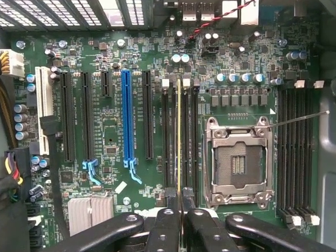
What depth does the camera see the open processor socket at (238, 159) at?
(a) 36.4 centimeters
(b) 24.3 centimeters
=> b
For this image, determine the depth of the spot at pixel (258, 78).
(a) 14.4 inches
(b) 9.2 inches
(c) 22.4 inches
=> b
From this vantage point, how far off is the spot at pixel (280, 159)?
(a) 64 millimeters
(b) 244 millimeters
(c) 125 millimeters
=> b
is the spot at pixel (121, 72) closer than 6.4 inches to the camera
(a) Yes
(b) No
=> b
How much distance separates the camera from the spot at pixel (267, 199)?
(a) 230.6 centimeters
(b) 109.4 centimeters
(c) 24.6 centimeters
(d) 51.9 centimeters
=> c
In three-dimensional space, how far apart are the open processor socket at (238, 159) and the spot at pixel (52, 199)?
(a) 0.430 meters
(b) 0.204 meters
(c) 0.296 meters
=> b
